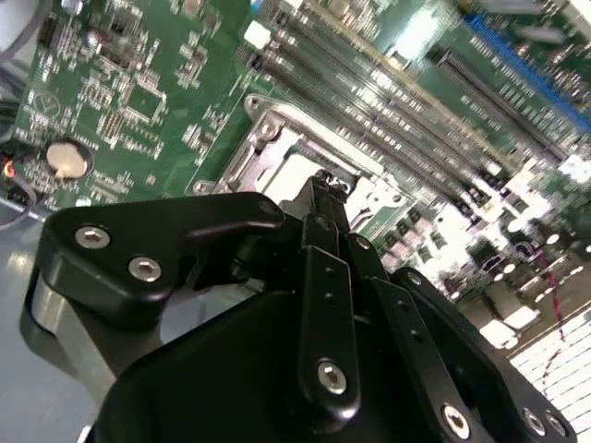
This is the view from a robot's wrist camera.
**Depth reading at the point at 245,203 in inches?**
4.3

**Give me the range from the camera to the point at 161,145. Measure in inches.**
7.5

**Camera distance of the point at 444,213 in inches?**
8.4

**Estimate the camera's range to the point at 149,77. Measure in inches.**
6.8

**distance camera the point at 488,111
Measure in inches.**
7.1

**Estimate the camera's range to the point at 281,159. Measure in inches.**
7.4

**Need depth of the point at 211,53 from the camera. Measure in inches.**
6.6

